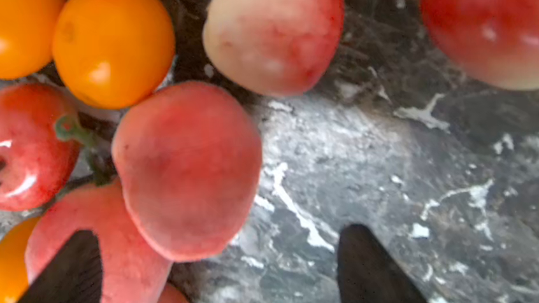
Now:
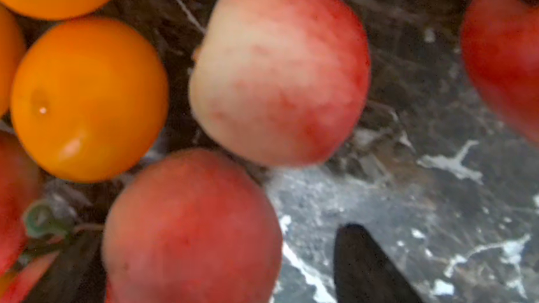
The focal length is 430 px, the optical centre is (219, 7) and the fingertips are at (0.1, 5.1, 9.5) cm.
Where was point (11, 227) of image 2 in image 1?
[61, 155]
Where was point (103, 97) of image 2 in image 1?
[133, 35]
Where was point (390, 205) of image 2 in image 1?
[372, 153]
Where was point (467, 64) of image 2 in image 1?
[423, 15]
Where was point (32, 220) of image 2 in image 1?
[60, 126]
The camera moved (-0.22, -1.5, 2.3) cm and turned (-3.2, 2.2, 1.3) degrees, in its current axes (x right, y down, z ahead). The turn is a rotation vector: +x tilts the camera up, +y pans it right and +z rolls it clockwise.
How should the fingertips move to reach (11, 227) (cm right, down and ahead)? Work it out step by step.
Same point in image 1: (61, 155)
Lens distortion: small
Corrected for the turn = (61, 155) rotated by (3.2, -2.2, -1.3) degrees = (48, 134)
Shift in y = 134 - 227 = -93 px
Pixels from centre = 134 - 7 = 127 px
Depth = (focal length * move down - pixels from centre * move ahead) / shift = (430 * (-1.5) - 127 * 2.3) / (-93) = (-645 - 292.1) / (-93) = -937.1 / (-93) = 10.1 cm
Right of the camera ~ -4.9 cm
Down from the camera ~ 4.8 cm
From the fingertips = (right, down, depth) - fingertips = (-4.9, 4.8, 10.1) - (0.1, 5.1, 9.5) = (-5.0, -0.3, 0.6) cm
If I closed now, would that point be between the fingertips? maybe
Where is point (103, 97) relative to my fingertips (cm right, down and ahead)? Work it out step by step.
Same point in image 1: (133, 35)
Lens distortion: small
Corrected for the turn = (133, 35) rotated by (3.2, -2.2, -1.3) degrees = (116, 13)
Shift in y = 13 - 97 = -84 px
Pixels from centre = 13 - 7 = 6 px
Depth = (focal length * move down - pixels from centre * move ahead) / shift = (430 * (-1.5) - 6 * 2.3) / (-84) = (-645 - 13.8) / (-84) = -658.8 / (-84) = 7.8 cm
Right of the camera = (x - centre x) * depth / focal length = (103 - 219) * 7.8 / 430 = -2.1 cm
Down from the camera = (y - centre y) * depth / focal length = (97 - 7) * 7.8 / 430 = 1.6 cm
From the fingertips = (right, down, depth) - fingertips = (-2.1, 1.6, 7.8) - (0.1, 5.1, 9.5) = (-2.2, -3.5, -1.7) cm
If I closed now, would that point be between the fingertips? no
